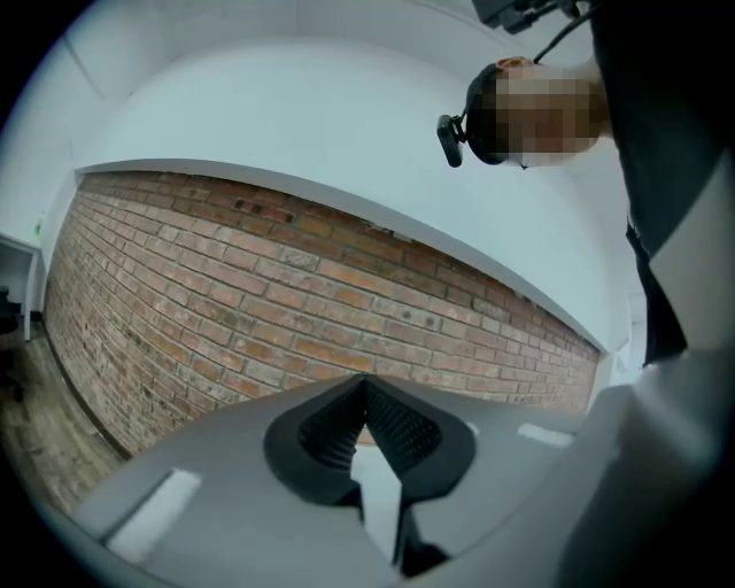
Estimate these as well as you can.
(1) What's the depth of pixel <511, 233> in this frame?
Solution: 482 mm
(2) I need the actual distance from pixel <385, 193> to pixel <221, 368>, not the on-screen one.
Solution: 667 mm
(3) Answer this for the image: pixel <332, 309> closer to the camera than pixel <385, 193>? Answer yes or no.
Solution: no
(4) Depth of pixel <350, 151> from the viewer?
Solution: 398 mm
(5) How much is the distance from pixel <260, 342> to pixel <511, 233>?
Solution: 871 mm
